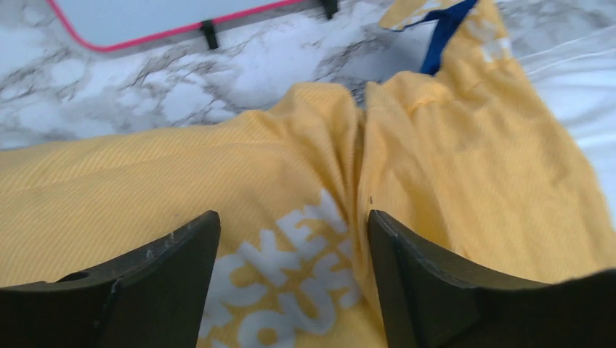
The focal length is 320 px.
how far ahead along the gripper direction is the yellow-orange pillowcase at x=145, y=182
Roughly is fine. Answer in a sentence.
The fingertips would draw level with the yellow-orange pillowcase at x=145, y=182 after a forward move of 23 millimeters.

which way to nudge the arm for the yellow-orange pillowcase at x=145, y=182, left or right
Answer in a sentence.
Relative to the end effector, the yellow-orange pillowcase at x=145, y=182 falls on the left.

